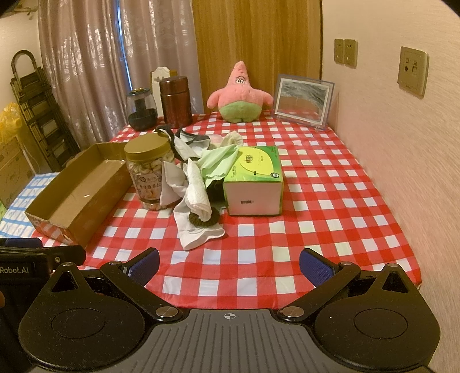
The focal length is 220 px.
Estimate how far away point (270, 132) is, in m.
0.675
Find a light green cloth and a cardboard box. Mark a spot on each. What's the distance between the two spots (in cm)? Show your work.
Light green cloth: at (214, 163), depth ≈ 39.3 cm
Cardboard box: at (253, 183), depth ≈ 34.3 cm
Offset across the image ≈ 7.5 cm
Depth offset = 39.3 − 34.3 = 5.0 cm
Total distance = √(offset across the image² + depth offset²) = √(7.5² + 5.0²) = 9.0 cm
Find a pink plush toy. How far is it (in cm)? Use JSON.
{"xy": [240, 102], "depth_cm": 69.4}
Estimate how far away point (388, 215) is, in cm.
35.6
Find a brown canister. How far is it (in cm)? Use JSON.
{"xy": [174, 92], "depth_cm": 69.3}
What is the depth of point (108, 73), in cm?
143.7
